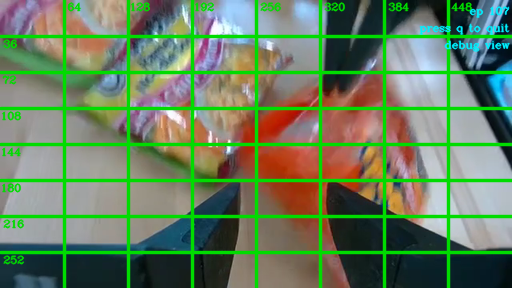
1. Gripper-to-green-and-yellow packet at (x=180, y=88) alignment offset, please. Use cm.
Jog 6 cm left and 3 cm up.
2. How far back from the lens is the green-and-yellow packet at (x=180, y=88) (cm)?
It's about 17 cm away.
